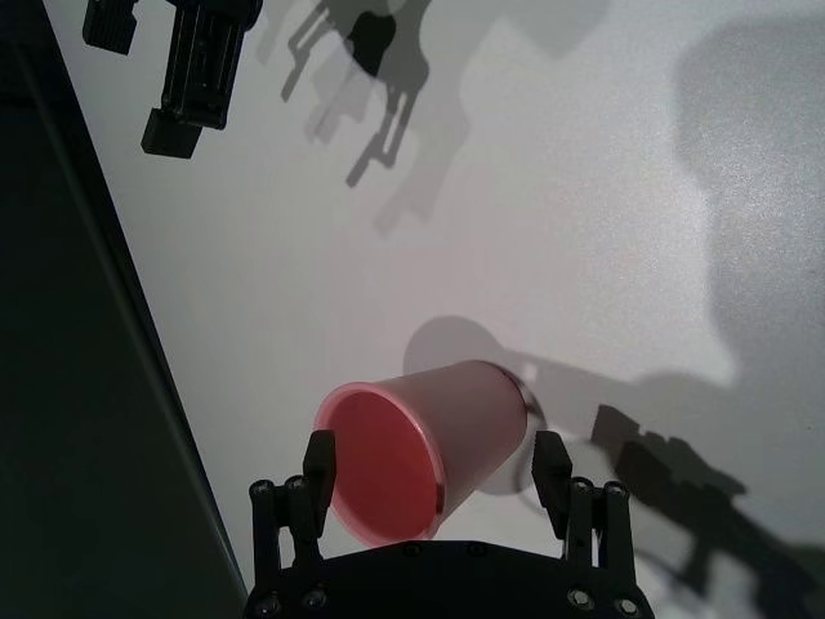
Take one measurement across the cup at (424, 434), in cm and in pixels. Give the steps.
Actual size ≈ 5.7 cm
Edge pixels: (413, 374), (441, 522)
Size in pixels = √((441 − 413)² + (522 − 374)²) = 151 px
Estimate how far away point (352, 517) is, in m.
0.20
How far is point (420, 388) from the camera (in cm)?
19.5
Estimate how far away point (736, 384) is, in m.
0.18
